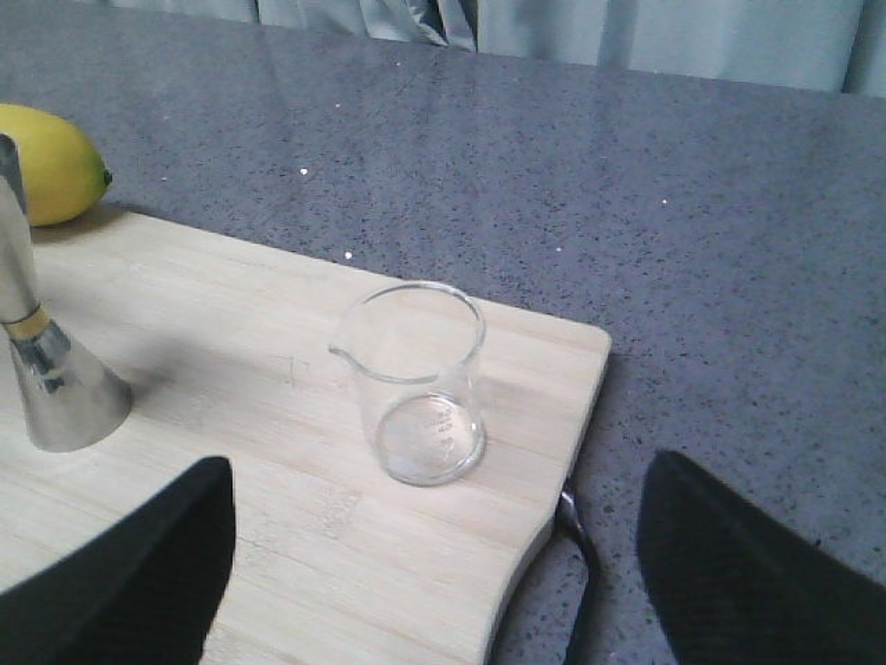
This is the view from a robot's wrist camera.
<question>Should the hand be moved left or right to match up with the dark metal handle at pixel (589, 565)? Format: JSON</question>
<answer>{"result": "right"}</answer>
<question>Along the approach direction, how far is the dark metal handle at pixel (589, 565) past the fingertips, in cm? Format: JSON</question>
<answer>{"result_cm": 9}</answer>
